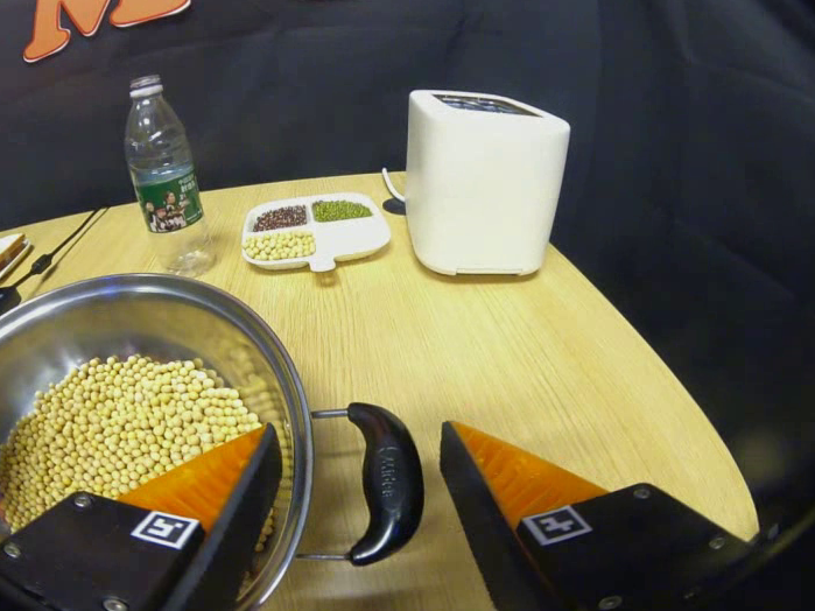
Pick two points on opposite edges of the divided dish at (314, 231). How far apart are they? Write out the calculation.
Actual span: about 15.6 cm
Edge pixels: (241, 241), (389, 226)
Span in pixels = sqrt((389 - 241)^2 + (241 - 226)^2) = 149 px
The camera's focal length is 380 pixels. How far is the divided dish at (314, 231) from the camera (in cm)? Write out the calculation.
Depth = focal length * actual span / span in pixels = 380 * 15.6 / 149 = 39.8 cm
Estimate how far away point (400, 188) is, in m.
0.522
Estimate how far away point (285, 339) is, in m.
0.281
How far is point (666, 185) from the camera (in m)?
0.493
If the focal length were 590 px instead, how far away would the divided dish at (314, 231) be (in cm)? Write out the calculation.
Depth = focal length * actual span / span in pixels = 590 * 15.6 / 149 = 61.8 cm
